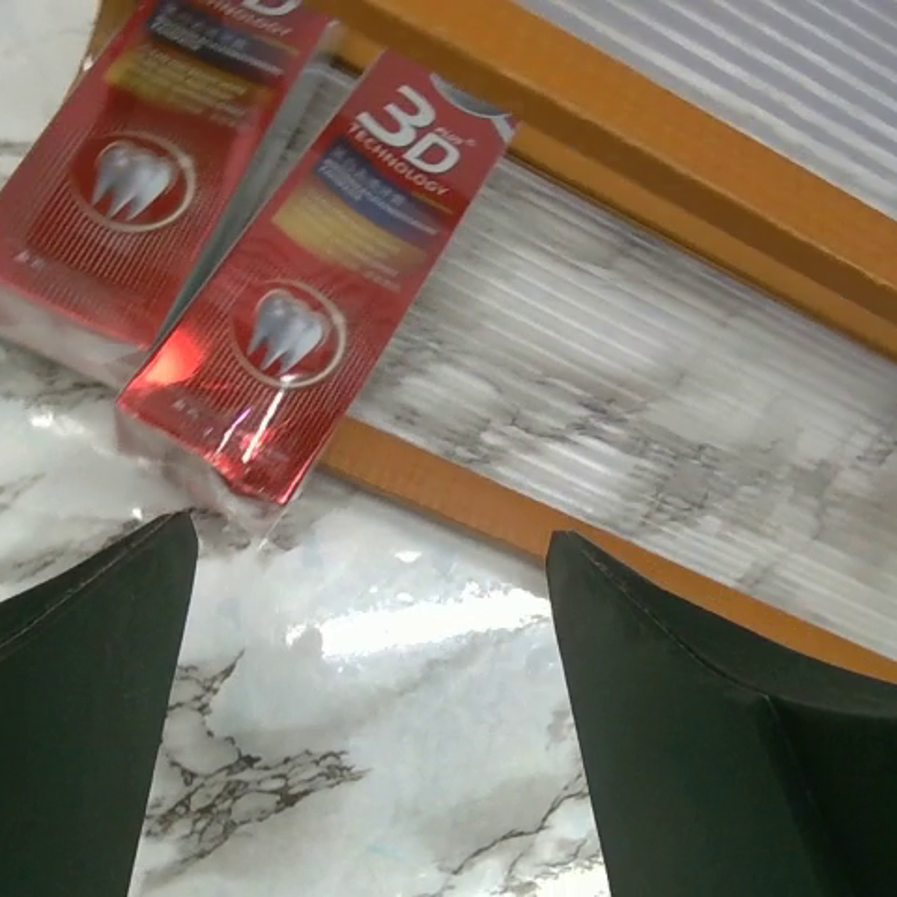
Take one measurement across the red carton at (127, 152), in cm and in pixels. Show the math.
Physical size ≈ 6.1 cm
Edge pixels: (62, 107), (238, 230)
Size in pixels = √((238 - 62)² + (230 - 107)²) = 215 px
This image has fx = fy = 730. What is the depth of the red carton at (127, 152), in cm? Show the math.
Depth = focal length × physical size / size in pixels = 730 × 6.1 / 215 = 20.7 cm
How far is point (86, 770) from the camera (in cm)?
9.9
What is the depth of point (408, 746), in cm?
25.6
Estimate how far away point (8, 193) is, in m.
0.20
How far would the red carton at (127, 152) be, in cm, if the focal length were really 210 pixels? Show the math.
Depth = focal length × physical size / size in pixels = 210 × 6.1 / 215 = 6.0 cm
